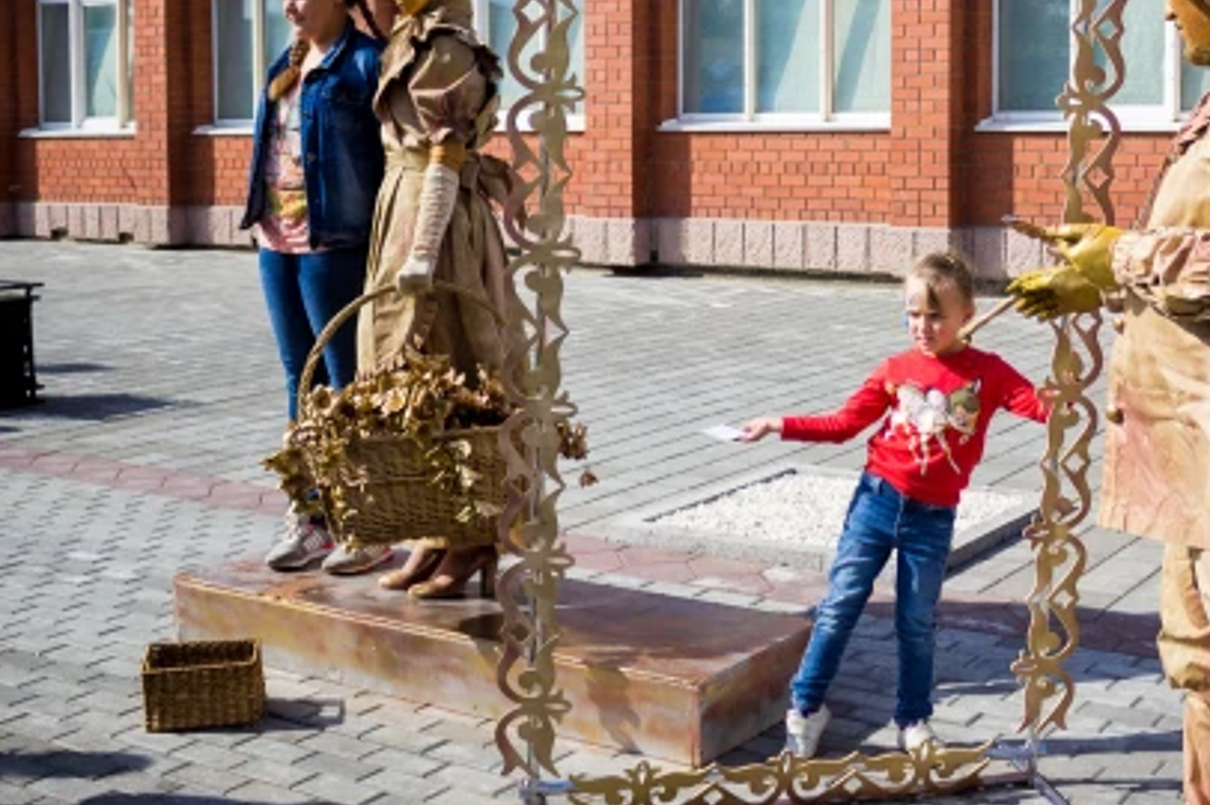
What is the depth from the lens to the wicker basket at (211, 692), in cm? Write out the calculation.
Edge pixels: (141, 686), (265, 686)
Physical size across the view ≈ 34.6 cm
Size in the image = 265 - 141 = 124 px
Focal length ≈ 1830 px
Depth = focal length × physical size / size in the image = 1830 × 34.6 / 124 = 510.6 cm
